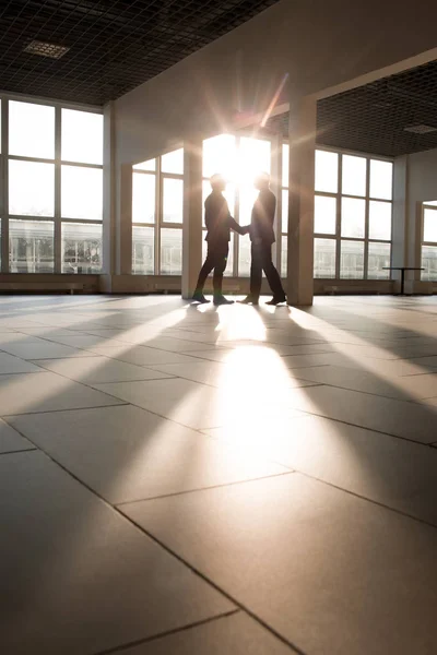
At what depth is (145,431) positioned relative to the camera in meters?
1.97

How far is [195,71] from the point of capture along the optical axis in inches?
496

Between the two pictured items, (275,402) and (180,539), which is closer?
(180,539)

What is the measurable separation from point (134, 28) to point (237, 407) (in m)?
10.8

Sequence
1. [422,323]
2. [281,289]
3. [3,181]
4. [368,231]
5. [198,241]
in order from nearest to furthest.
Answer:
[422,323] → [281,289] → [198,241] → [3,181] → [368,231]

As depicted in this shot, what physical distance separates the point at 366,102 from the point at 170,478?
15606 millimetres

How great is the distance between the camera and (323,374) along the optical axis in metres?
3.21

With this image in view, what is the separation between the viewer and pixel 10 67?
1390 centimetres

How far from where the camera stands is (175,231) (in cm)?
1862

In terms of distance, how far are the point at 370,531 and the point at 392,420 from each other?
3.33 feet

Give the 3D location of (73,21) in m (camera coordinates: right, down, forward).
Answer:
(-2.49, -5.27, 11.20)

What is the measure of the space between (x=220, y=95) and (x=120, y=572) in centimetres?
1175

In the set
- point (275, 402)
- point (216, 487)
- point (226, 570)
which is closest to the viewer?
point (226, 570)

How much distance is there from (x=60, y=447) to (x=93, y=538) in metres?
0.66

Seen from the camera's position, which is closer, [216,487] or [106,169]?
[216,487]

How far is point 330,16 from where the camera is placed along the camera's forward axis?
9156mm

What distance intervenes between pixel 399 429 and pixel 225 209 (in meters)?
8.94

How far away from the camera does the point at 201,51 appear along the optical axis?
12328 mm

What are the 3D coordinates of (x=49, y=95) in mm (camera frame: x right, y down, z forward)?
(-4165, -5729, 16078)

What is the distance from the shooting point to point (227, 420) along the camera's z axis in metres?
2.14

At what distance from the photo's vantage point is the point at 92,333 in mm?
5285

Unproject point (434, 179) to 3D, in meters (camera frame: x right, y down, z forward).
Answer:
(6.89, -4.72, 20.80)
